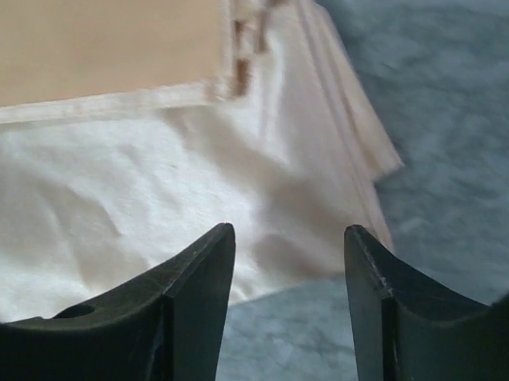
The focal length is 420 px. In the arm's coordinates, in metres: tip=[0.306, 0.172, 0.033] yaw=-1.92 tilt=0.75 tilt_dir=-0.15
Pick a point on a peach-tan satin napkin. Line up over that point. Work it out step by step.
Peach-tan satin napkin: at (127, 103)
Where the gripper would land: (302, 216)
Gap right in the picture: about -0.073 m
Gap up in the picture: about 0.047 m
Picture right, in the arm's axes = (cos(yaw), sin(yaw)) = (cos(-1.92), sin(-1.92)) = (-0.342, -0.940)
Picture up, in the arm's axes = (-sin(yaw), cos(yaw)) = (0.940, -0.342)
Move = gap right * picture right + gap up * picture up = -0.073 * (-0.342, -0.940) + 0.047 * (0.940, -0.342) = (0.069, 0.053) m
Target = tip + move = (0.306, 0.172) + (0.069, 0.053) = (0.375, 0.225) m
Distance to move = sqrt(0.069^2 + 0.053^2) = 0.087 m
Lined up to begin with (within 0.02 m)? 0.087 >= 0.02, so no
